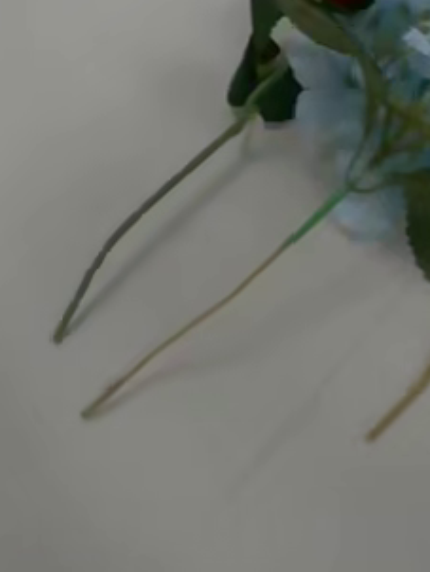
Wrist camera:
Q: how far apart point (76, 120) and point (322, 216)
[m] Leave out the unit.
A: 0.199
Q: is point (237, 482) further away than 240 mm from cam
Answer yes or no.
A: Yes.
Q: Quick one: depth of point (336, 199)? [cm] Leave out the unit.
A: 38.1
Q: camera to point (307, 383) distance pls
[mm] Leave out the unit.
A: 380
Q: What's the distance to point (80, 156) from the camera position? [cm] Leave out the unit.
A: 49.5
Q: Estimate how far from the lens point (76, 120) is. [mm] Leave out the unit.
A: 507
